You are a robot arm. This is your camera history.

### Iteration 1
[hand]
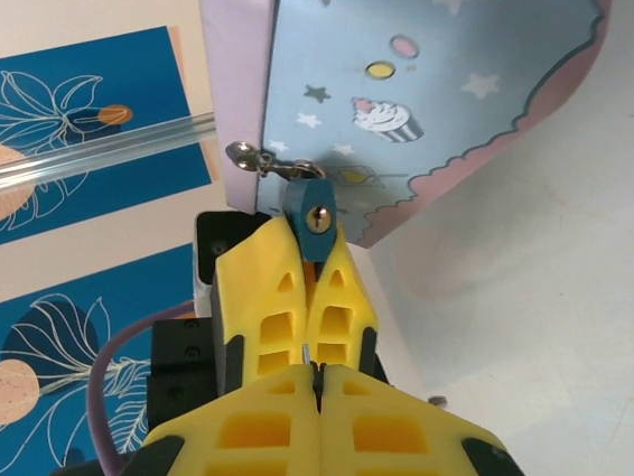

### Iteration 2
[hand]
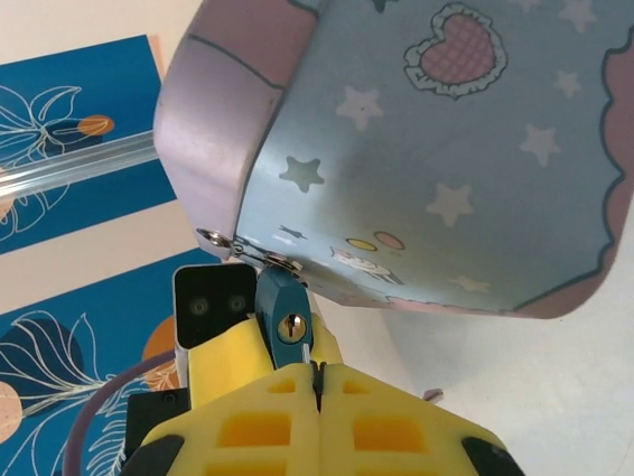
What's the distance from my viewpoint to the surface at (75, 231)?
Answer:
82.0 cm.
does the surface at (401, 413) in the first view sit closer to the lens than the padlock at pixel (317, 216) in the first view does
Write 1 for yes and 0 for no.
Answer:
1
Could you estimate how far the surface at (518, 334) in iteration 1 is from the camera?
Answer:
The surface at (518, 334) in iteration 1 sits about 25.6 cm away.
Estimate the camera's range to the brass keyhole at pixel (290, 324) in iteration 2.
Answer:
Somewhere near 13.3 cm.
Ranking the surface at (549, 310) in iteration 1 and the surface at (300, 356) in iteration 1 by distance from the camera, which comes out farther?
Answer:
The surface at (549, 310) in iteration 1 is deeper.
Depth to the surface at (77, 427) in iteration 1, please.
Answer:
Close to 73.9 cm.
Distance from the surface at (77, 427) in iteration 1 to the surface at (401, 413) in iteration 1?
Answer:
About 83.8 cm apart.
